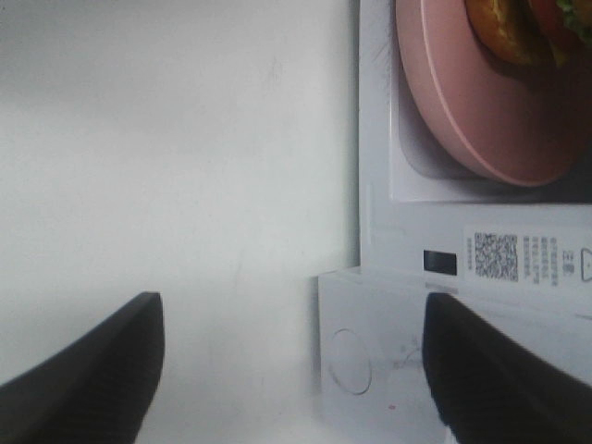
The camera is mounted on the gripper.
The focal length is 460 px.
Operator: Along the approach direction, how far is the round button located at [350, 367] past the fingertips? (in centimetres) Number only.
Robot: 11.3
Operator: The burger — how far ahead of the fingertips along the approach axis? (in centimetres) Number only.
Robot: 20.8
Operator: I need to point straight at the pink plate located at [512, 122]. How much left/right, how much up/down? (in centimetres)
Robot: right: 14.7, up: 1.3
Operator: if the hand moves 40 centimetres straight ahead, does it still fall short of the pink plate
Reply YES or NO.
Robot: NO
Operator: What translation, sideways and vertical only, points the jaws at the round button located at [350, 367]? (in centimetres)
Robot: right: 3.3, down: 11.0
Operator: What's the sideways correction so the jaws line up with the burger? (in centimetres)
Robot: right: 14.8
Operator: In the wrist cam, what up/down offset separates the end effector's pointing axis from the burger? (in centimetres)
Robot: up: 6.9
